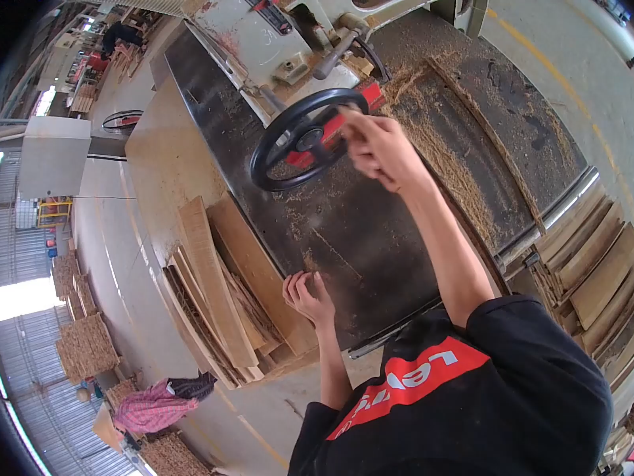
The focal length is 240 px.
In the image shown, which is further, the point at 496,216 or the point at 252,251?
the point at 252,251

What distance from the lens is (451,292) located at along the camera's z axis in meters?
0.30

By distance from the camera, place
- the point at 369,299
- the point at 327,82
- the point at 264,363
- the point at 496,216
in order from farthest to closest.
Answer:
1. the point at 264,363
2. the point at 369,299
3. the point at 496,216
4. the point at 327,82

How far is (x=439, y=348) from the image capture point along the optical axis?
271mm

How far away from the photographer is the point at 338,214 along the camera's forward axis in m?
0.58

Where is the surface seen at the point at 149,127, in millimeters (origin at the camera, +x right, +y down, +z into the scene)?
(-839, -554, 906)

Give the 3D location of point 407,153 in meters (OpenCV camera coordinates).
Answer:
(0.109, -0.105, 0.271)

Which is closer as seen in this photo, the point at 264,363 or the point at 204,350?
the point at 264,363

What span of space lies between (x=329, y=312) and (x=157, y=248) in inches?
32.87

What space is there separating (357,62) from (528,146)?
0.46m

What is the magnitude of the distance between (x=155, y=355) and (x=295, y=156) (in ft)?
10.88

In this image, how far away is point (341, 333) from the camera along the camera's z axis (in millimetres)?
604

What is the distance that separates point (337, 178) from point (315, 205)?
8.8cm

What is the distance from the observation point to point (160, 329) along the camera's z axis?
238.8cm

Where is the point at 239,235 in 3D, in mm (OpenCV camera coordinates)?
(-229, -10, 693)

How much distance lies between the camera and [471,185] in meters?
0.46

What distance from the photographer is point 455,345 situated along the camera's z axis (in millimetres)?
253

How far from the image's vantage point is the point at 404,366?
0.942 ft

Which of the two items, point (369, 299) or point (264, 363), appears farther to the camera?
point (264, 363)

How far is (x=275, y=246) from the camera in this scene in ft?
2.13

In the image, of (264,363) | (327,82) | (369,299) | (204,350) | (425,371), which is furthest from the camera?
(204,350)

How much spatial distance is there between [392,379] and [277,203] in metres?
0.51

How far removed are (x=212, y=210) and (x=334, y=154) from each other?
1.598 ft
